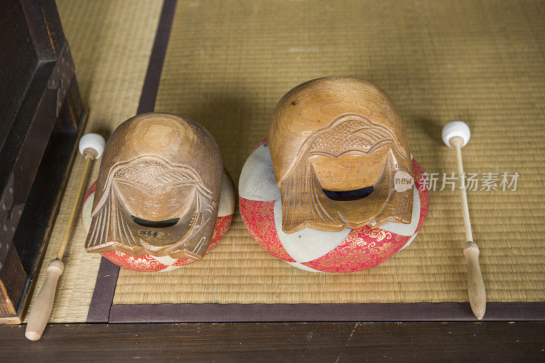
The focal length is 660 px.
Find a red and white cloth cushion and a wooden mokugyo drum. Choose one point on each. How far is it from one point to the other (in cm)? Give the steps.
Red and white cloth cushion: at (313, 240), depth ~ 89.0 cm
Wooden mokugyo drum: at (334, 179), depth ~ 85.5 cm
Offset across the image ~ 8.6 cm
Depth offset = 89.0 - 85.5 = 3.5 cm
Straight-line distance = sqrt(offset across the image**2 + depth offset**2) = sqrt(8.6**2 + 3.5**2) = 9.3 cm
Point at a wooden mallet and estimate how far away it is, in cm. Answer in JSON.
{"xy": [57, 266], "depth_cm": 96.0}
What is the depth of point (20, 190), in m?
0.943
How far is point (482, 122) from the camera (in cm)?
114.3
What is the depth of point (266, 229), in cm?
91.2
